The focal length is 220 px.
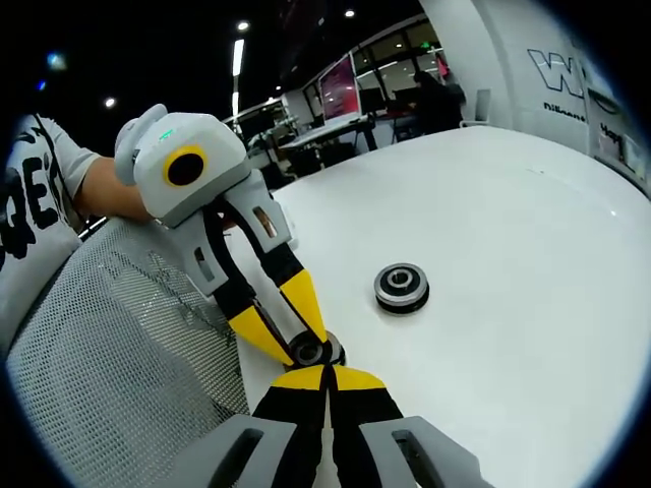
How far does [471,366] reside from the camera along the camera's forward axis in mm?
103

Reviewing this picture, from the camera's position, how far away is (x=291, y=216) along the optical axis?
0.368 meters

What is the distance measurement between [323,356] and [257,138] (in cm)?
340.2

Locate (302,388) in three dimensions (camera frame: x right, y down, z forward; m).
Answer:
(-0.011, 0.056, 0.080)

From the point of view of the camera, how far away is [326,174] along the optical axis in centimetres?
50.7

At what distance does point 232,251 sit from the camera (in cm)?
34.4

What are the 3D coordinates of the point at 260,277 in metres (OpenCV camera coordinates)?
(-0.082, 0.023, 0.255)

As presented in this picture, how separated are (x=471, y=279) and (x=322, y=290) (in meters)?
0.136

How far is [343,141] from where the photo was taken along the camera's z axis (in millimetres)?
1981

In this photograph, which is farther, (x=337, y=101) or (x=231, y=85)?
(x=231, y=85)

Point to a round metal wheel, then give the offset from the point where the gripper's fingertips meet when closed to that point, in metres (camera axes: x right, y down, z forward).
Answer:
(309, 350), offset (-0.016, 0.000, 0.010)

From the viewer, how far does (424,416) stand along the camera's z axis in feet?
0.303

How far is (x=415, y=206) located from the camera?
265 millimetres

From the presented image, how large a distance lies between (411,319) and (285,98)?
5.053 metres

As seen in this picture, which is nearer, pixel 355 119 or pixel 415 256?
pixel 415 256

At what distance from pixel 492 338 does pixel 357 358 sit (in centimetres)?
9.9

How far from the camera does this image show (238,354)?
174mm

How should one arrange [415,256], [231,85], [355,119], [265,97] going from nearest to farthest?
[415,256], [355,119], [231,85], [265,97]
